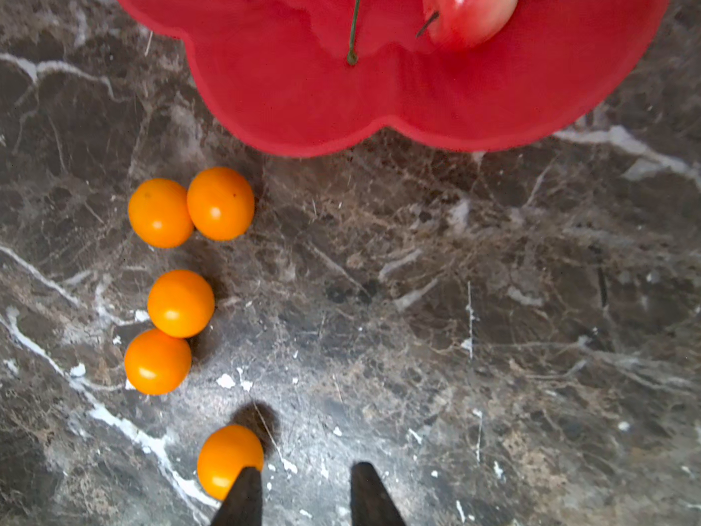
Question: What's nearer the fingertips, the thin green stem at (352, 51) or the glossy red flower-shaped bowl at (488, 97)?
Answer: the glossy red flower-shaped bowl

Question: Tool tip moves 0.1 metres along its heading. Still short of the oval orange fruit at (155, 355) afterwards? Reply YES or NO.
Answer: NO

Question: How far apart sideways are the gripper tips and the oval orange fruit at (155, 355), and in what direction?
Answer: left by 0.077 metres

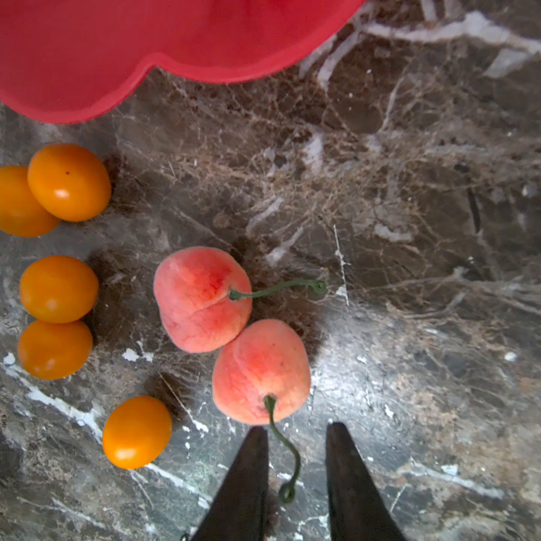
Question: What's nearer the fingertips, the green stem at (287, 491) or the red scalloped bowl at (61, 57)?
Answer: the green stem

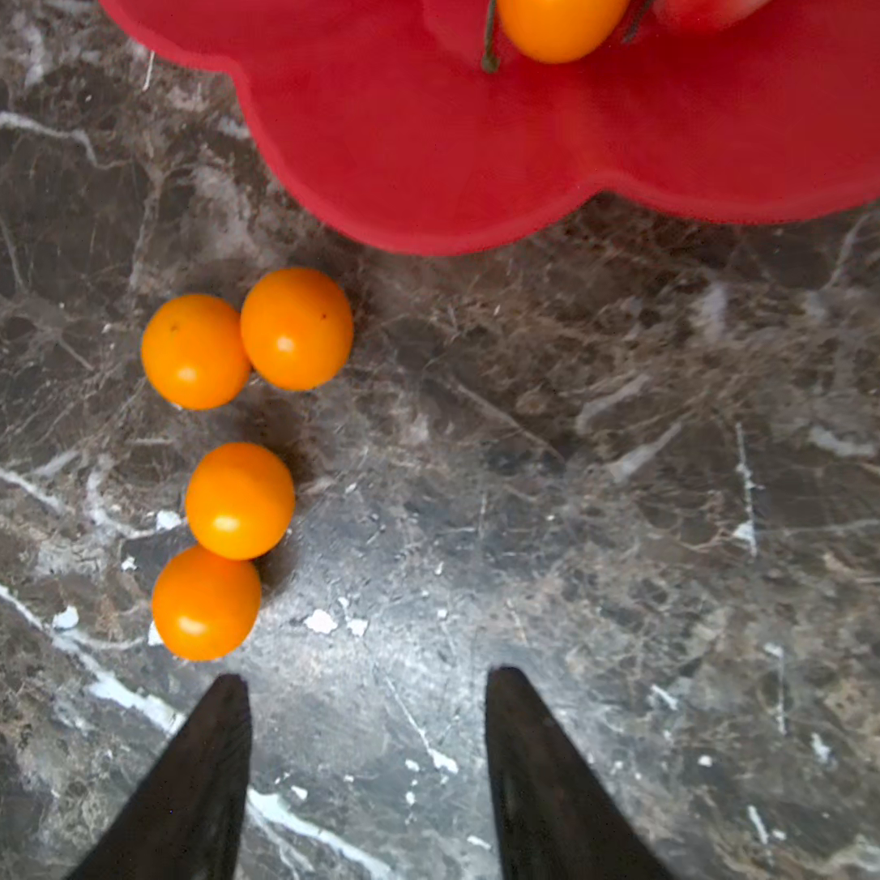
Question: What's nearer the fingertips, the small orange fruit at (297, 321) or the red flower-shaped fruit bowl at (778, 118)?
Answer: the small orange fruit

